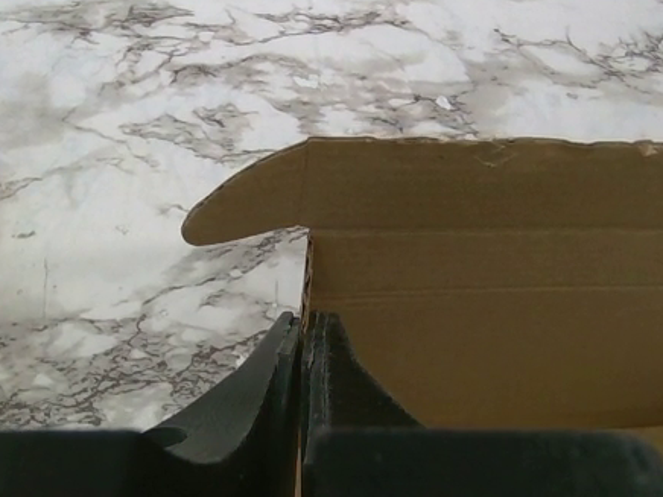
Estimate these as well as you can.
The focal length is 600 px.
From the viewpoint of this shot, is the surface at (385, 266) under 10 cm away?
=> No.
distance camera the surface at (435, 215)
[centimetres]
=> It's about 14.9 cm away.
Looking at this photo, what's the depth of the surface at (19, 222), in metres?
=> Its depth is about 0.298 m.
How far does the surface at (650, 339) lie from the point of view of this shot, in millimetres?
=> Estimated at 203 mm.
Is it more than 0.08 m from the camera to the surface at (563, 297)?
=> Yes.
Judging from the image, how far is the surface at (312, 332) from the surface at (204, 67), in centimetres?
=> The distance is about 27.5 cm.
